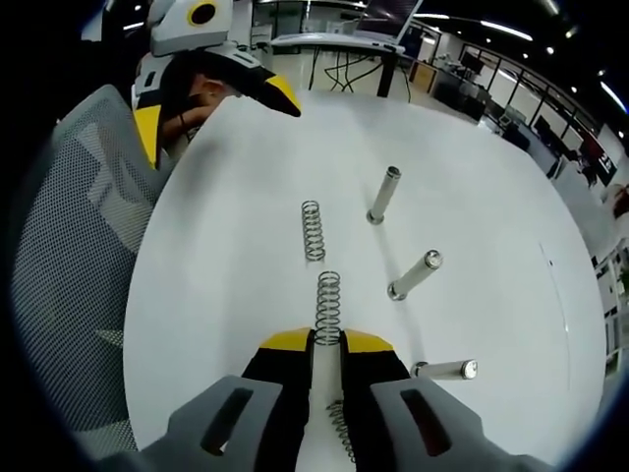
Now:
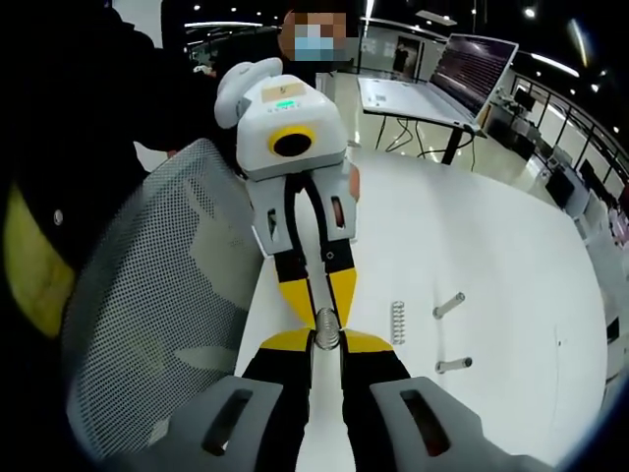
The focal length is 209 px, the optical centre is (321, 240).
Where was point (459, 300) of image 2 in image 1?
[392, 175]
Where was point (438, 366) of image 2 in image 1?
[392, 288]
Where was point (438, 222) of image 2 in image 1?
[365, 134]
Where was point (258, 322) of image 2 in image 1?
[147, 257]
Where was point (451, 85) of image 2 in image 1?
[375, 23]
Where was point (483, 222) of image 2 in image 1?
[423, 137]
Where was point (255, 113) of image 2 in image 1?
moved
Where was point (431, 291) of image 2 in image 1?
[361, 194]
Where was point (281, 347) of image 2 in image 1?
on the gripper
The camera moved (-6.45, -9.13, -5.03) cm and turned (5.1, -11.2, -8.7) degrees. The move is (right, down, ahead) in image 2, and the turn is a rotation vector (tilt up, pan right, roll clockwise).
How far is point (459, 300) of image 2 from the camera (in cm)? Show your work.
Same point in image 1: (392, 175)
Lens distortion: too large to triangulate
Estimated depth ≈ 18.5 cm
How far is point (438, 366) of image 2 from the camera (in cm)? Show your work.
Same point in image 1: (392, 288)
Lens distortion: too large to triangulate
Estimated depth ≈ 18.9 cm
